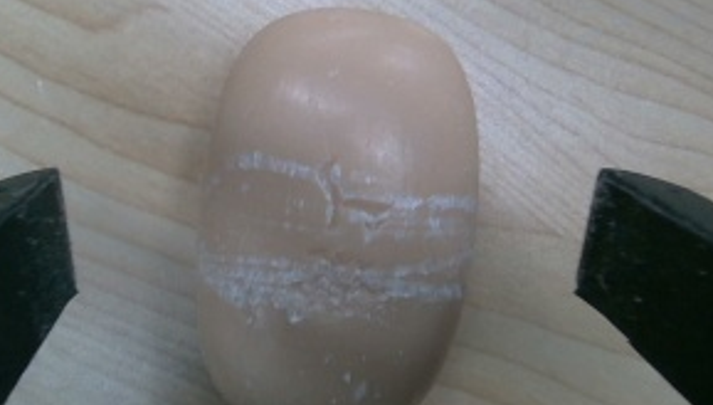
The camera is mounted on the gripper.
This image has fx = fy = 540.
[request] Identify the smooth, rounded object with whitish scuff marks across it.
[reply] It looks like a worn tan bar of soap.
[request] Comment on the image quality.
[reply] Slightly soft and grainy
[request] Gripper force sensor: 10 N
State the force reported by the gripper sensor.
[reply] The gripper force sensor reads 10 N.
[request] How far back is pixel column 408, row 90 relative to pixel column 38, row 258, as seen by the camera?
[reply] 0.028 metres
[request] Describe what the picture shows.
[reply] A tan, rounded, soap-like object with whitish scuffed bands lies on a light wood-grain surface between two dark gripper fingers.
